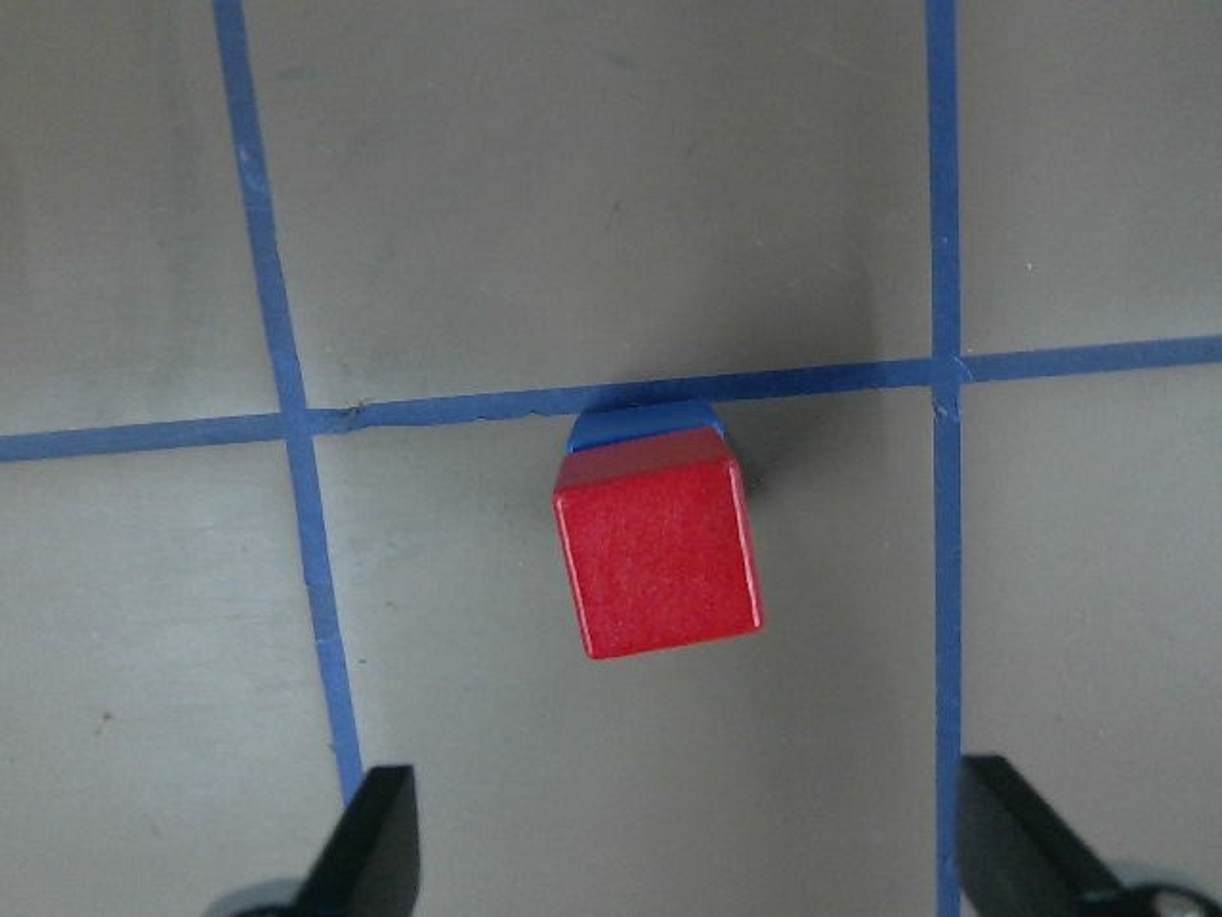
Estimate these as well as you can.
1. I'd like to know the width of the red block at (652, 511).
4.9 cm
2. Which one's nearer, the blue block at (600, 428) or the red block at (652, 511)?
the red block
